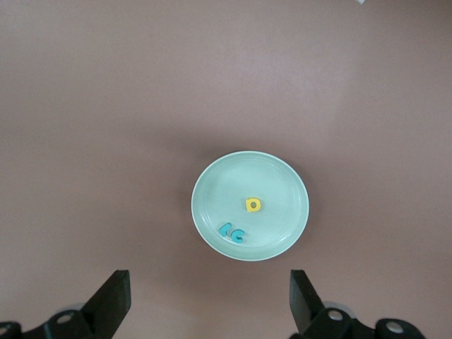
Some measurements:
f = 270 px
### What's the straight-line gap from fingertip to the green plate near column 232, row 184?
A. 45.1 cm B. 31.1 cm
B. 31.1 cm

